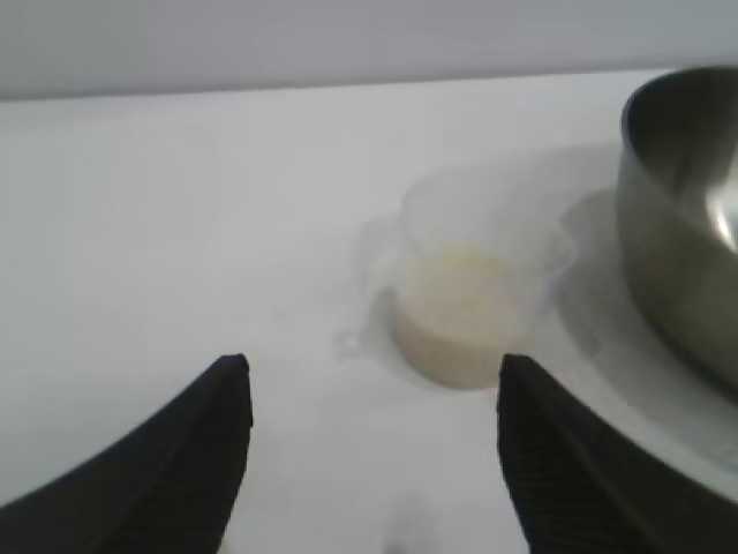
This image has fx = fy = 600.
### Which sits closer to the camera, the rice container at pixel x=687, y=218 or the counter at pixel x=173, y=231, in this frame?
rice container

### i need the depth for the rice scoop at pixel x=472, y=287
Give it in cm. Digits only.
31.0

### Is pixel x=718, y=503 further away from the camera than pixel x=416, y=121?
Nope

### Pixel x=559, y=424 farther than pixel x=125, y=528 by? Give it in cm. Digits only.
2.6

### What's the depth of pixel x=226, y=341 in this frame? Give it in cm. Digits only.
27.0

